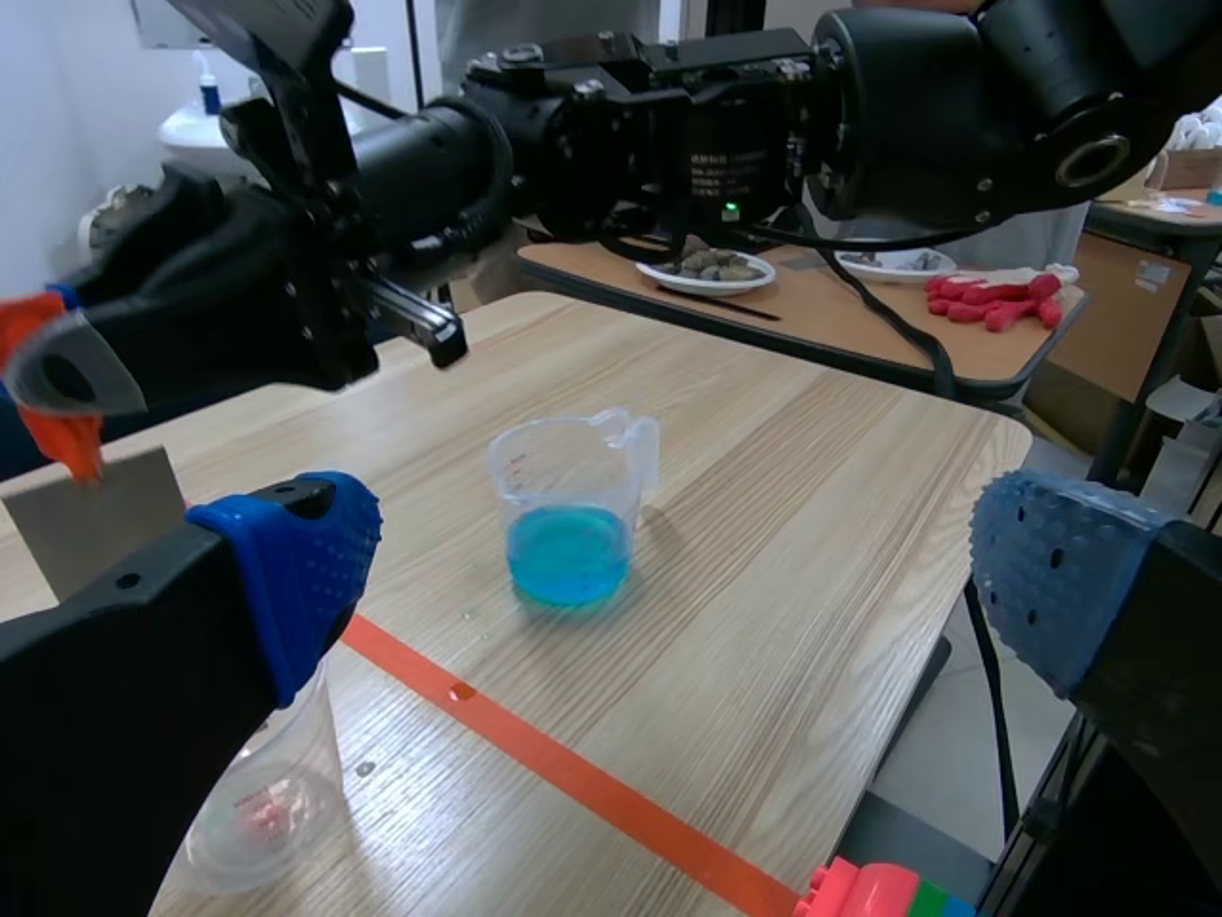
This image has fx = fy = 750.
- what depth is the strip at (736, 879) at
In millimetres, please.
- 307 millimetres.
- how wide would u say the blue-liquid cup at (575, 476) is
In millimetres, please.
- 84 millimetres.
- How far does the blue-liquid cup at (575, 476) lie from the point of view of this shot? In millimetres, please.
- 481 millimetres.
